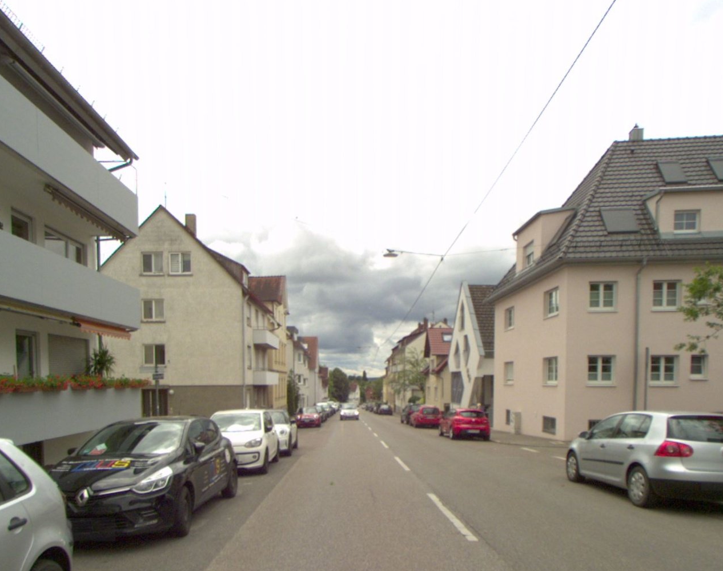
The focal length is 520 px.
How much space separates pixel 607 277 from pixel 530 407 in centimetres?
693

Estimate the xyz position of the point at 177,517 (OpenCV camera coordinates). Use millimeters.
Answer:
(-2111, 2609, 5461)

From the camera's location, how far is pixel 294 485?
10.1 meters

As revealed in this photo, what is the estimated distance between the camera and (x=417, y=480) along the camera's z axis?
10399 mm

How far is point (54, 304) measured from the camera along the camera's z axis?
1081 cm

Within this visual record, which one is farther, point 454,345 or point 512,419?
point 454,345

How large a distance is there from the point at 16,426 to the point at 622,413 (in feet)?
66.1

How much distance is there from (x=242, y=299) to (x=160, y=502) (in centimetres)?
2567

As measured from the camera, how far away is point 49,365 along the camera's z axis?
1279 centimetres

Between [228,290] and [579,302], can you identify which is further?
[228,290]

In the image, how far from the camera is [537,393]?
23.6m

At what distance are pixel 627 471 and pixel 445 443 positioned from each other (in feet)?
44.4

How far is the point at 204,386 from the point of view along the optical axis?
29.7 meters

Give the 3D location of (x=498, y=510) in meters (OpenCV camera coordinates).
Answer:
(2.13, 3.41, 7.52)

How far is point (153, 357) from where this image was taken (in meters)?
32.2

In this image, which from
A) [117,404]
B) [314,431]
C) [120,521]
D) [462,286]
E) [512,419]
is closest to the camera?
[120,521]

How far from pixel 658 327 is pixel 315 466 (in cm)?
1511

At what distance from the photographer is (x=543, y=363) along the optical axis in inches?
912

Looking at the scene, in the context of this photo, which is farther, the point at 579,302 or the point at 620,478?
the point at 579,302

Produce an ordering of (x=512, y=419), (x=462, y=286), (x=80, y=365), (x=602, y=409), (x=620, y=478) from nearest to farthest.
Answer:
(x=620, y=478)
(x=80, y=365)
(x=602, y=409)
(x=512, y=419)
(x=462, y=286)

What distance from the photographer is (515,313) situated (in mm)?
27839

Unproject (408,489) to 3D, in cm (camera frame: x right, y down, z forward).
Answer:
(89, 380, 927)

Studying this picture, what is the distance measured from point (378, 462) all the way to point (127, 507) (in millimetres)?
9382
